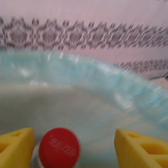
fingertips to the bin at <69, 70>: 5.0 cm
